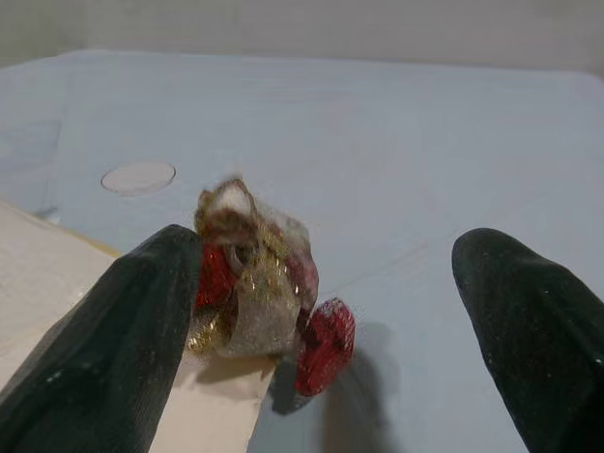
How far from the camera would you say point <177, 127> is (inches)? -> about 13.9 inches
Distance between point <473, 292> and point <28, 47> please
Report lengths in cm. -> about 113.3 centimetres
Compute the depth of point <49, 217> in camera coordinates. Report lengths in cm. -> about 22.9 centimetres
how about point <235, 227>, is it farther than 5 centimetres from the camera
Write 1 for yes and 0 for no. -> 1
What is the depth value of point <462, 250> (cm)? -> about 9.7 centimetres
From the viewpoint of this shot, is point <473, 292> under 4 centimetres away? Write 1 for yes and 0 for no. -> 0
